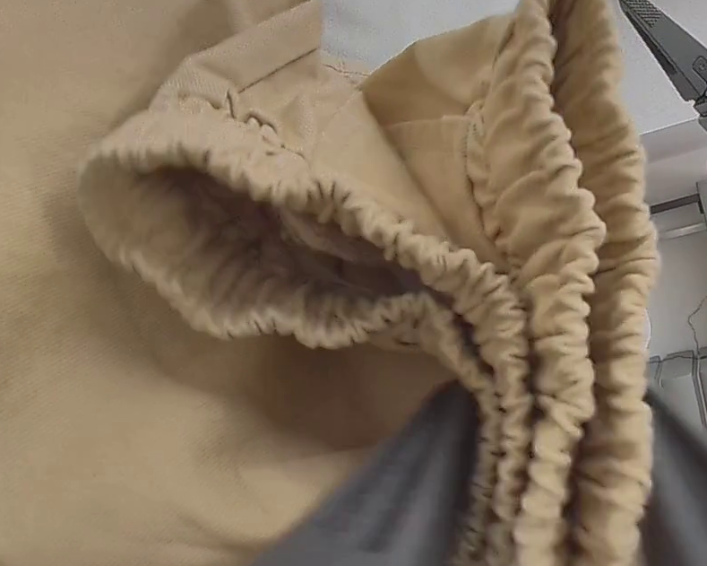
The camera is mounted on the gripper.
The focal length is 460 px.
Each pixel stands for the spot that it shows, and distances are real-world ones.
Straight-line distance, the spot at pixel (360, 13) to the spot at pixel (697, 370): two hundred twenty-one centimetres.
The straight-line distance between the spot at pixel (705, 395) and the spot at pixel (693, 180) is one hundred three centimetres.
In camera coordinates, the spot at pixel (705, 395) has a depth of one hundred seventy-five centimetres.
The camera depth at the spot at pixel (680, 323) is two hundred centimetres.
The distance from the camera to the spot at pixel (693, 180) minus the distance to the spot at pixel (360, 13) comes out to one hundred forty-six centimetres.
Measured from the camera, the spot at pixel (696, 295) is one hundred ninety-one centimetres away.
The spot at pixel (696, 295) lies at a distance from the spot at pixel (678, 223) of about thirty-nine centimetres.
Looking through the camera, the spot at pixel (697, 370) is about one hundred seventy-six centimetres away.
